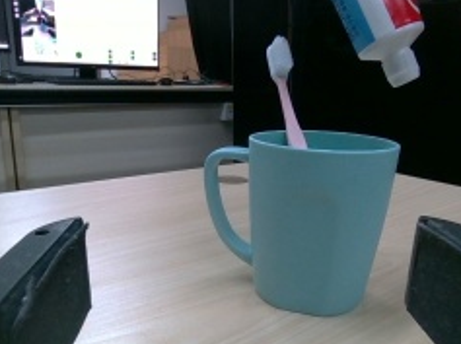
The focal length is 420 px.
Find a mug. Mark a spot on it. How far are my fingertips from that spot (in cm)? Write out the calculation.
Where the fingertips would meet: pixel (242, 242), depth ~ 11.4 cm
Mug: pixel (314, 218), depth ~ 22.9 cm
Ahead = object depth - fingertip depth = 22.9 - 11.4 = 11.5 cm
Right of the fingertips ~ 4.9 cm
Down from the fingertips ~ -0.5 cm
Total distance = sqrt(ahead**2 + right**2 + down**2) = sqrt(11.5**2 + 4.9**2 + (-0.5)**2) = 12.5 cm
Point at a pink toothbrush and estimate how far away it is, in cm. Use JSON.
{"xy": [284, 92], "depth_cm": 29.6}
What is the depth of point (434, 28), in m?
1.203
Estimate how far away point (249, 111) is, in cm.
149.8
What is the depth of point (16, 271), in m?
0.073
